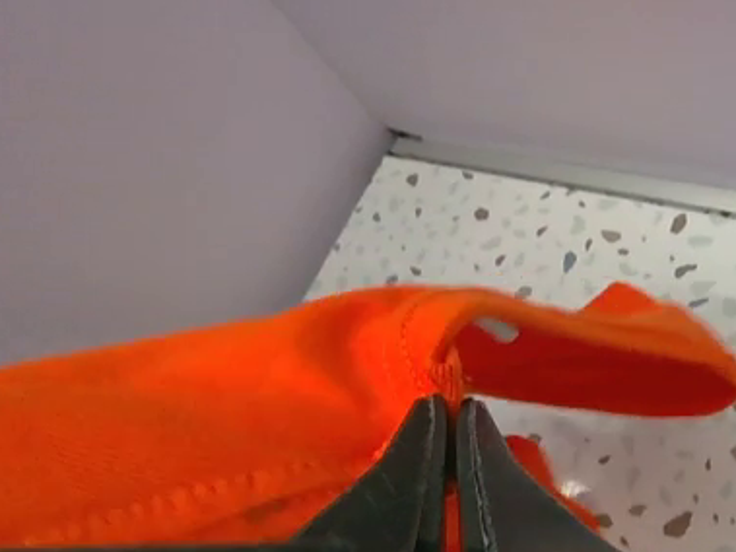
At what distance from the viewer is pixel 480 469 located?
0.327ft

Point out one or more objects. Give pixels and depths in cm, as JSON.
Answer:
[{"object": "orange cloth", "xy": [173, 424], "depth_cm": 20.2}]

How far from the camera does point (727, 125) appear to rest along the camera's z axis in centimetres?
55.5

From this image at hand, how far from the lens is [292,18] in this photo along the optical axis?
0.804 meters

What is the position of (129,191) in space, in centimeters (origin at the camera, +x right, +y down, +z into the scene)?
(-22.4, -7.9, 76.0)

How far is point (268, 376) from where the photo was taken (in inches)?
7.80

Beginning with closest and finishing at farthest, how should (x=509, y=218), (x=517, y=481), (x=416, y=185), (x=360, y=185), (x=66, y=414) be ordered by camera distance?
1. (x=517, y=481)
2. (x=66, y=414)
3. (x=509, y=218)
4. (x=416, y=185)
5. (x=360, y=185)

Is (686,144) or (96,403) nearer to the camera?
(96,403)

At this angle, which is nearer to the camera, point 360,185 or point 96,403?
point 96,403

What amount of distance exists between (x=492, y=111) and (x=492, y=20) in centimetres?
14.8

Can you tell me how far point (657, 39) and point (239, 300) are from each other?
1.722 feet

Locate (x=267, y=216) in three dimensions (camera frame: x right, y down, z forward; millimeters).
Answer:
(-109, -64, 869)

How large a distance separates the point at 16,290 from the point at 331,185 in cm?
35.6

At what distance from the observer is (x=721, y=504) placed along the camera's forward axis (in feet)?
1.683

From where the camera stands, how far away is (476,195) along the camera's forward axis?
0.798 m

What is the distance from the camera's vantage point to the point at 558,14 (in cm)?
55.5

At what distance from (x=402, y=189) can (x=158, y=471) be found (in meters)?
0.692

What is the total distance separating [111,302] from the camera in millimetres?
772
